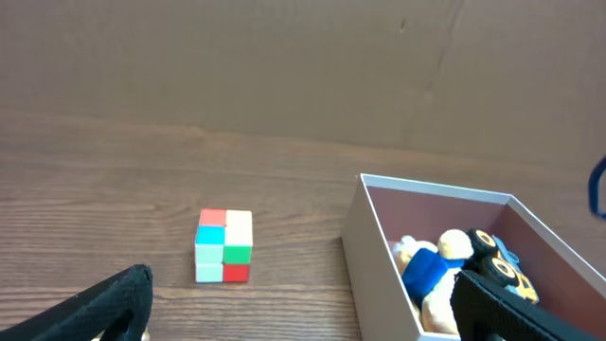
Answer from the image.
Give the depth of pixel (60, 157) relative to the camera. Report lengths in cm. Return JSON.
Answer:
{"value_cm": 42.1}
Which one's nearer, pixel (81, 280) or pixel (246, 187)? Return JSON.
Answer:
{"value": "pixel (81, 280)"}
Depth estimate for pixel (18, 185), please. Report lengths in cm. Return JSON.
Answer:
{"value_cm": 36.0}
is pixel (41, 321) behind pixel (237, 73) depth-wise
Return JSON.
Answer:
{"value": false}
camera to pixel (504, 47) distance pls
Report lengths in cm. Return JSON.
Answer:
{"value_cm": 59.7}
